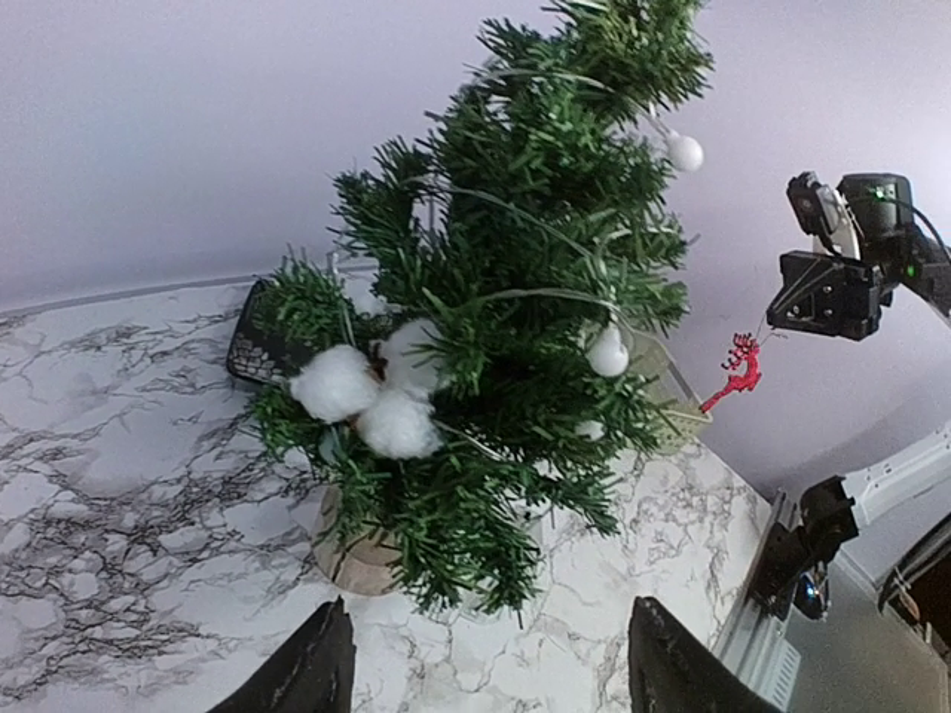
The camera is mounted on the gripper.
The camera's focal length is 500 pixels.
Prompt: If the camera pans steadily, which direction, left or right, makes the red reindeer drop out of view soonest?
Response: left

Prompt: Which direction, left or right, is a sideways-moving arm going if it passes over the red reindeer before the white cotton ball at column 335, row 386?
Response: left

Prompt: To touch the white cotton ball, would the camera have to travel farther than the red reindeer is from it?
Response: no

